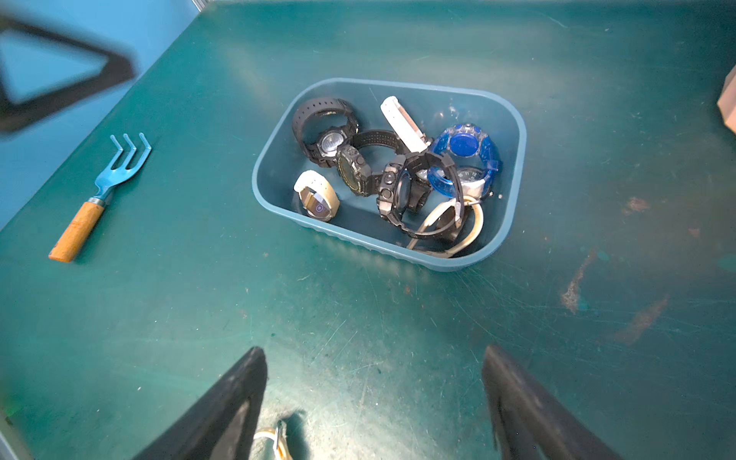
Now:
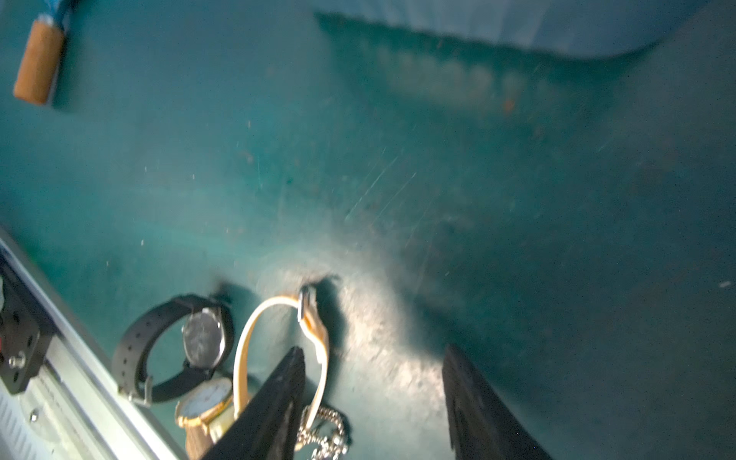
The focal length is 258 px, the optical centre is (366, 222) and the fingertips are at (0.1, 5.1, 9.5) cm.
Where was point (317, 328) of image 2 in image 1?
[286, 457]
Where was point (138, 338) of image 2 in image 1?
out of view
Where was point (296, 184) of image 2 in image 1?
[278, 337]
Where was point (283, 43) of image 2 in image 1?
[276, 238]
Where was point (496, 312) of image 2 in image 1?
[407, 431]
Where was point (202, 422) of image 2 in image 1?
out of view
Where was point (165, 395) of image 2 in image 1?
out of view
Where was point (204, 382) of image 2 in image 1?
out of view
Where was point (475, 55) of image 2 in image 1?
[390, 257]
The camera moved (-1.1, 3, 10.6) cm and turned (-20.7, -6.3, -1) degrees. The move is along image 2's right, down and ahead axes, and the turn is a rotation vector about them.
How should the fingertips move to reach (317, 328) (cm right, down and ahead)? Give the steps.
Same point in image 1: (286, 457)
Lens distortion: small, but non-square pixels can throw off triangulation
Depth: about 14.5 cm
Right of the camera: about -2.8 cm
Down from the camera: about 5.6 cm
Offset = (right, down, depth) - fingertips = (-2.8, 5.6, 14.5) - (0.1, 5.1, 9.5) = (-2.9, 0.5, 5.0) cm
Between the fingers? no
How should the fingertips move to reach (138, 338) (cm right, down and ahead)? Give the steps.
Same point in image 1: out of view, so can't triangulate
Depth: about 14.2 cm
Right of the camera: about -12.6 cm
Down from the camera: about 6.0 cm
Offset = (right, down, depth) - fingertips = (-12.6, 6.0, 14.2) - (0.1, 5.1, 9.5) = (-12.7, 0.9, 4.7) cm
Between the fingers? no
